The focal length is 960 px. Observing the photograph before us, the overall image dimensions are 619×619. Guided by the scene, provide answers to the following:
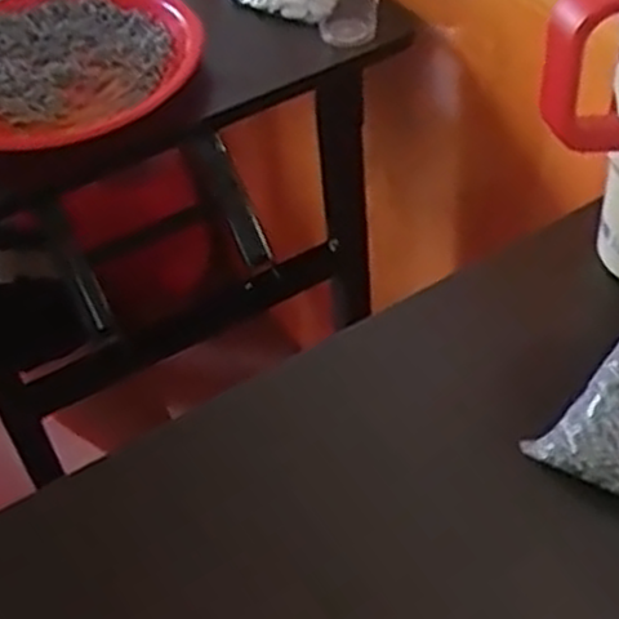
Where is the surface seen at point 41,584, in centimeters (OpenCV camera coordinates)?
(-14.3, 14.7, 52.1)

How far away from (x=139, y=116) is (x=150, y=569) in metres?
0.354

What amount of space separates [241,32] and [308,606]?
1.810 ft

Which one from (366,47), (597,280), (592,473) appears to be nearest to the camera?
(592,473)

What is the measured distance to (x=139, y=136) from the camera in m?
0.733

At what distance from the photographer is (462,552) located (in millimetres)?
566

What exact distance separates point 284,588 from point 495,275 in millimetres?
222

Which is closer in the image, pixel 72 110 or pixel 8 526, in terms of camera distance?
pixel 8 526

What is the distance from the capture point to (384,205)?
1.039 m

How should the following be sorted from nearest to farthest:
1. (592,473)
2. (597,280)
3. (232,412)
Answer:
(592,473), (232,412), (597,280)

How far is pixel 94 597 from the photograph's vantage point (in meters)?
0.532

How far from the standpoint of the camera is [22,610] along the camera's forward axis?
52.2 centimetres

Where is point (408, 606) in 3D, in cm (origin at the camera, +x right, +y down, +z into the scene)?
(5.7, 17.2, 56.7)

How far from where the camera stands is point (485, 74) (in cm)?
74.8

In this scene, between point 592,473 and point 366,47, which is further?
point 366,47

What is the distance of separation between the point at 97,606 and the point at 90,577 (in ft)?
0.056

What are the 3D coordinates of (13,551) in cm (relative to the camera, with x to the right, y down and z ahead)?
(-15.6, 12.7, 51.1)

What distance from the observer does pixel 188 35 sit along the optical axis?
30.18 inches

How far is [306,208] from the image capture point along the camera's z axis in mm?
1400

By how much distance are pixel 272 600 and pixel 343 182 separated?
0.453 m

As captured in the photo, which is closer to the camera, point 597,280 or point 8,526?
point 8,526

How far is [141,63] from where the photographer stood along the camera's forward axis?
0.787 m

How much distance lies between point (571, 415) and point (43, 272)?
69.8 centimetres
